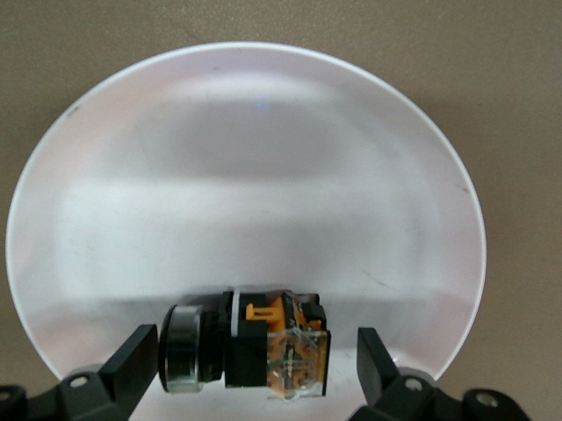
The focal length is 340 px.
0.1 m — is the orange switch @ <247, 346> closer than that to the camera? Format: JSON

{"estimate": false}

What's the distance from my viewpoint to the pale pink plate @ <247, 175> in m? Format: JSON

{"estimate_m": 0.135}

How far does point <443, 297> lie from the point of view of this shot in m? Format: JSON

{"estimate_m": 0.146}

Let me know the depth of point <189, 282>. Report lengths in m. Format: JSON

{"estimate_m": 0.151}

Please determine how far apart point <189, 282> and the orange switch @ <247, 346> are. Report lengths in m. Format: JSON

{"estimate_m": 0.040}

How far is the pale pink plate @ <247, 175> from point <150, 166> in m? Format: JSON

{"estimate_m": 0.038}

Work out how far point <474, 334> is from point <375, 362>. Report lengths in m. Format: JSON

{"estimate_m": 0.077}

